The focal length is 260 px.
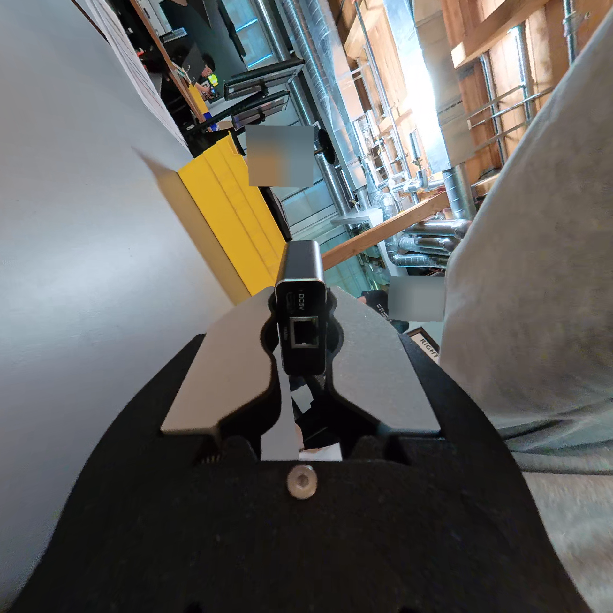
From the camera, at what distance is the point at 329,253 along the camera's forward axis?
3.079 m

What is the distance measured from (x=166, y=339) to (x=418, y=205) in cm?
348.6

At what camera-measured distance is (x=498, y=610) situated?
1.43 inches

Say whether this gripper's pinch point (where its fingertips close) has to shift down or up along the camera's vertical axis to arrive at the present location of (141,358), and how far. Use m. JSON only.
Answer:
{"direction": "down", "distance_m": 0.036}

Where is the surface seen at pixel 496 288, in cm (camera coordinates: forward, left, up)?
(11.2, -8.3, 0.8)

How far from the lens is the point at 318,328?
0.118 m

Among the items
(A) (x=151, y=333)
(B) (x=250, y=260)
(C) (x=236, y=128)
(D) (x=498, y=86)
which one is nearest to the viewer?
(A) (x=151, y=333)

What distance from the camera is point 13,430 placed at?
71 millimetres

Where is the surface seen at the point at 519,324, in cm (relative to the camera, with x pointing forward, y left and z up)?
(10.9, -9.0, -0.8)

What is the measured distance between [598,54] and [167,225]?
288 millimetres

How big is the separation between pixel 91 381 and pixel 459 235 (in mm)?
3025

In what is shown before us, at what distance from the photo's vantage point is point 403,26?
2187 millimetres

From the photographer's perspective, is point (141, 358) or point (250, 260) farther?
point (250, 260)

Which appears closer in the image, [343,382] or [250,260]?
[343,382]

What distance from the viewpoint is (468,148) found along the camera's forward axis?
2438mm

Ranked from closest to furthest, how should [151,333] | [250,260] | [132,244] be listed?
1. [151,333]
2. [132,244]
3. [250,260]

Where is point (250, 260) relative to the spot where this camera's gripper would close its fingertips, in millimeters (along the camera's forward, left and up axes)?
(311, 98, 72)

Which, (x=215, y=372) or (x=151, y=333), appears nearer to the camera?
(x=215, y=372)

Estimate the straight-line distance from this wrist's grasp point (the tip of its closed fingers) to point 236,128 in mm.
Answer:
1707

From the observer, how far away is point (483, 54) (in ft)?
8.105

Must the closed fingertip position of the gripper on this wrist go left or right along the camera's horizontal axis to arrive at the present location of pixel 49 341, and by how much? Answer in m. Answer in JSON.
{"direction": "left", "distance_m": 0.090}

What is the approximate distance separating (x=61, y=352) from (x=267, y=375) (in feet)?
0.259

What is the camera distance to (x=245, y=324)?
9.8 centimetres

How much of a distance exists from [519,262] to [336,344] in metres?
0.076

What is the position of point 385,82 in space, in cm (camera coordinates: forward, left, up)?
(396.5, -121.8, 345.8)

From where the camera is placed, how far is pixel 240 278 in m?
0.465

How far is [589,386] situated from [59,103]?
33.6 cm
